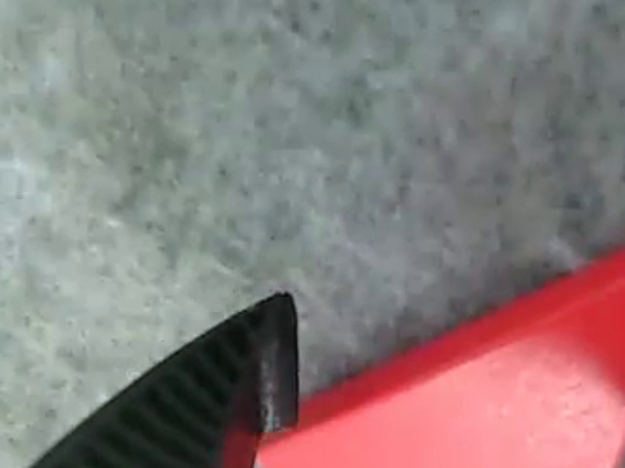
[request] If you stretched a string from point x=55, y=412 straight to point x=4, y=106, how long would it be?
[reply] roughly 2.0 inches
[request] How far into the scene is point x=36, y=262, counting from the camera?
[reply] roughly 5.2 inches
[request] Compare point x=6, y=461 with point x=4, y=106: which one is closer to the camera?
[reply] point x=4, y=106
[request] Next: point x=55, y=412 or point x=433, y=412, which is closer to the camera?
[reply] point x=433, y=412
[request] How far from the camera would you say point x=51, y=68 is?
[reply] roughly 4.7 inches
